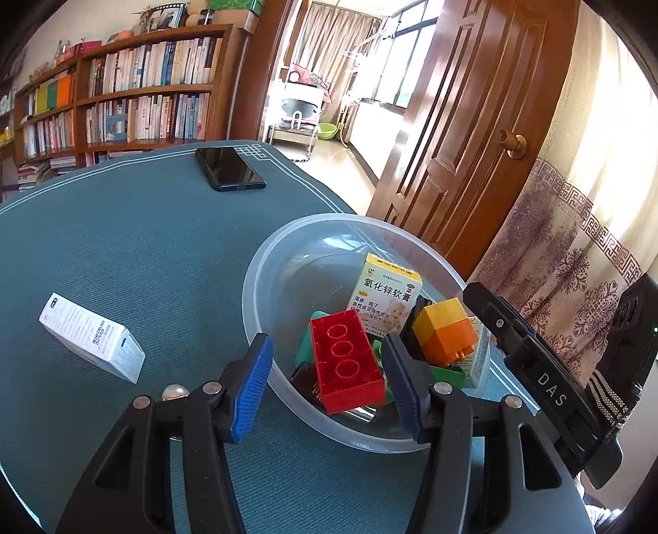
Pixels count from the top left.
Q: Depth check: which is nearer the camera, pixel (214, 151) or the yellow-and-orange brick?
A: yellow-and-orange brick
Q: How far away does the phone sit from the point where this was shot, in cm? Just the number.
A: 34.6
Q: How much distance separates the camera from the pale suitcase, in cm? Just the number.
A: not in view
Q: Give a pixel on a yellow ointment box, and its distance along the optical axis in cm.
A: (387, 294), 17.5 centimeters
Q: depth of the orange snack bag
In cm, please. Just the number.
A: no orange snack bag in this image
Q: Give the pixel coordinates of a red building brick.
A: (344, 366)
